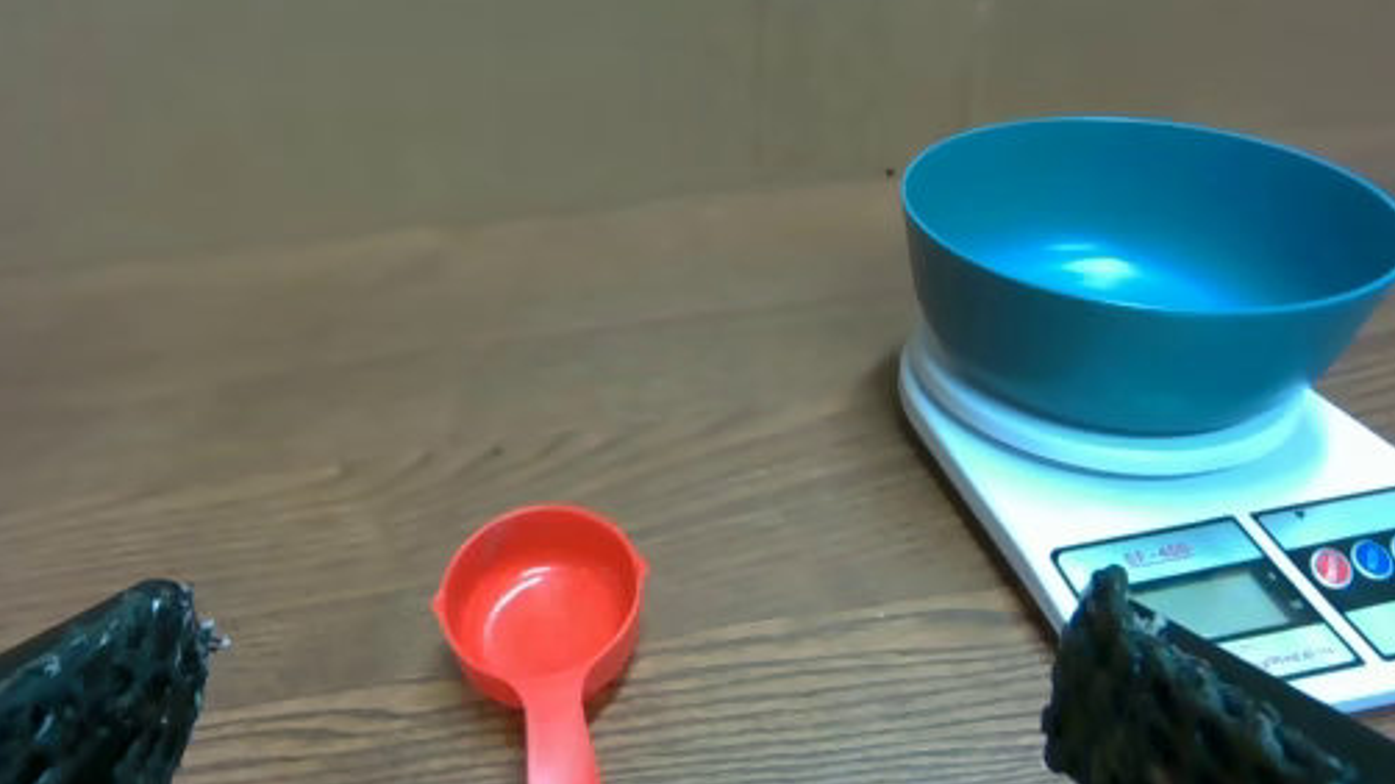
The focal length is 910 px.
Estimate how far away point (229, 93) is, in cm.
55.5
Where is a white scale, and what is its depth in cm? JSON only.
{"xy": [1290, 537], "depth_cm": 29.4}
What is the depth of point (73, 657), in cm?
7.5
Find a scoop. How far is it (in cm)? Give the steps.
Position in the image: (543, 579)
Endpoints: (448, 640), (620, 669)
Apparent size = √((620 − 448)² + (669 − 640)²) = 174 px
Physical size ≈ 5.6 cm
Depth = focal length × physical size / apparent size = 910 × 5.6 / 174 = 29.3 cm
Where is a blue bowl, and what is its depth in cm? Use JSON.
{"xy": [1160, 259], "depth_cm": 39.9}
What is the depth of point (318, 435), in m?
0.417
